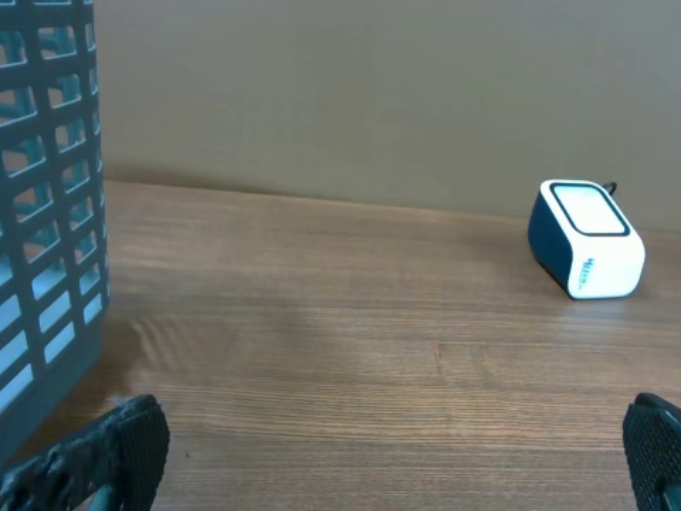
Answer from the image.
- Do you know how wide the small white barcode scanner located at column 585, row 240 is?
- 3.9 inches.
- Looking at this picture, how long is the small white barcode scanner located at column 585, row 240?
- 5.7 inches.
